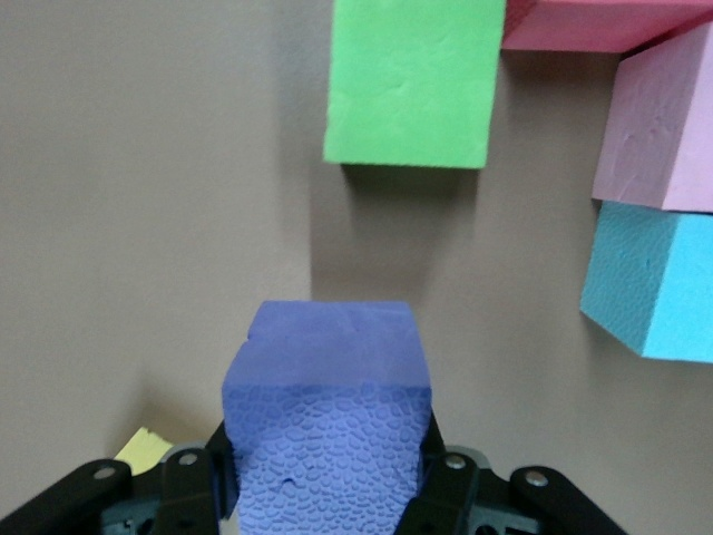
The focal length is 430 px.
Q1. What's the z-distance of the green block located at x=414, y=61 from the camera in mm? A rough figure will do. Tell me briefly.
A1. 150 mm or so.

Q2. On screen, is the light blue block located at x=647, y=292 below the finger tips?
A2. No.

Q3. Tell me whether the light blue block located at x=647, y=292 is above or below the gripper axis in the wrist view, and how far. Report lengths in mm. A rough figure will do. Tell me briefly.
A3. 53 mm up in the wrist view.

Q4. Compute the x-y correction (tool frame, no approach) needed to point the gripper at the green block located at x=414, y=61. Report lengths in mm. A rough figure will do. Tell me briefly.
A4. You'd go 30 mm to the right and 137 mm up.

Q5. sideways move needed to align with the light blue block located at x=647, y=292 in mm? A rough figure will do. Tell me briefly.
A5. Probably 126 mm to the right.

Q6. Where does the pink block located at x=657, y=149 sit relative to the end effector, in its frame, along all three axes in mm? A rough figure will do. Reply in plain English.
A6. 125 mm to the right, 109 mm up and 11 mm forward to reach the pink block located at x=657, y=149.

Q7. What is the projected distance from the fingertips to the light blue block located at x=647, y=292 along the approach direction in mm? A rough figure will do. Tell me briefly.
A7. Roughly 13 mm ahead of the tips.

